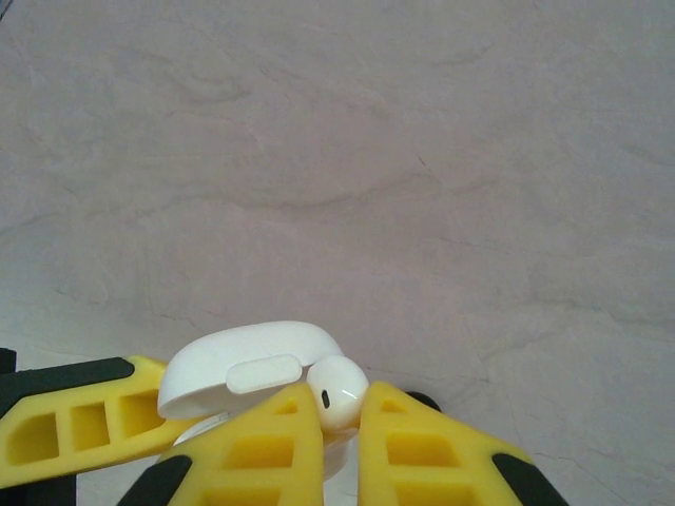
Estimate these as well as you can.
Taking depth into account, what's the distance between the point at x=62, y=206 and the point at x=110, y=209, in inches? Answer: Around 2.1 in
Is the point at x=77, y=415 further away from the camera than the point at x=62, y=206? Answer: No
What's the range from the camera to the point at x=557, y=114, in inches? Answer: Around 15.2 in
What's the distance to the point at x=110, y=209 from the camera position, in inches? Answer: Around 16.0 in
More than 7 in between the camera and the point at x=314, y=124? Answer: Yes
How far away does the point at x=259, y=248 sit from the point where this was shot, in inches? Answer: Around 15.1 in
